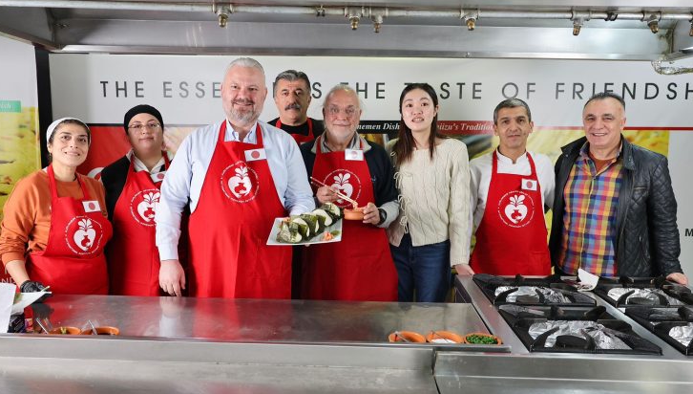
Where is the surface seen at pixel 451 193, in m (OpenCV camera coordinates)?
(0.57, -0.02, 2.93)

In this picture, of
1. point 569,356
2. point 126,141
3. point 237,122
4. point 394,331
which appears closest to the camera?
point 569,356

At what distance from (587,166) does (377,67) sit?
1.31m

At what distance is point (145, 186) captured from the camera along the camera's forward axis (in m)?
2.84

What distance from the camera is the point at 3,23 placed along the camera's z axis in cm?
204

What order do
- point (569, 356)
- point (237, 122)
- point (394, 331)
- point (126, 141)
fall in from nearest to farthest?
1. point (569, 356)
2. point (394, 331)
3. point (237, 122)
4. point (126, 141)

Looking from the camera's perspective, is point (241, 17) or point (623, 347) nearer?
point (623, 347)

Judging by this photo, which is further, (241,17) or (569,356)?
(241,17)

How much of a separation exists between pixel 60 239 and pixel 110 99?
1.06m

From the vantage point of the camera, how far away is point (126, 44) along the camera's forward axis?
2.83m

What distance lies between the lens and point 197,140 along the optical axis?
255cm

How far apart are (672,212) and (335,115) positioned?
1823 millimetres

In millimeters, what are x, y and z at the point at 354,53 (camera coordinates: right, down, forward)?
(44, -788, 2960)

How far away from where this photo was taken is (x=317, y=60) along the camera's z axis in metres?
3.21

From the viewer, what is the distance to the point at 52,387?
1.30 meters

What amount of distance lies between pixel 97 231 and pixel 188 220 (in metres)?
0.43

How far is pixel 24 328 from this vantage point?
1588 mm

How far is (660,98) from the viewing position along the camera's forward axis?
3.27 metres

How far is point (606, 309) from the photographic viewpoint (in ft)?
5.74

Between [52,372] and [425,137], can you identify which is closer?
[52,372]

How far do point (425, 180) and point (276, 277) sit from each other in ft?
3.20

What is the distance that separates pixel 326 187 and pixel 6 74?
2.00m

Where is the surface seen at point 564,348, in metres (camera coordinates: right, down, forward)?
(0.56, 0.39, 1.37)
